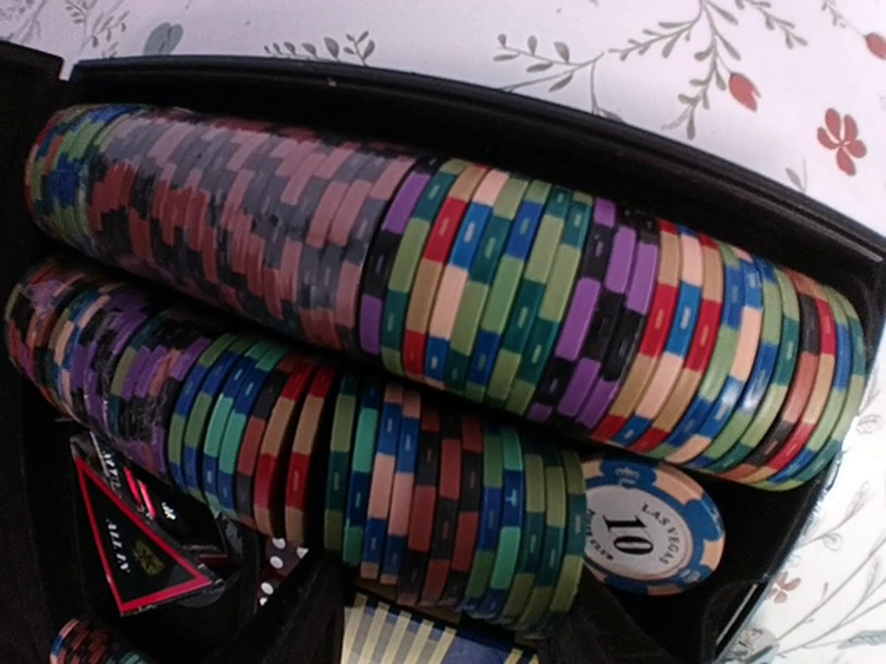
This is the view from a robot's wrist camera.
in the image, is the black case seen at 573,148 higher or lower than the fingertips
higher

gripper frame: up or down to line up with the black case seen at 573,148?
up

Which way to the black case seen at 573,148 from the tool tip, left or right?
right

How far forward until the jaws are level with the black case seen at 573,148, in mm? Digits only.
15

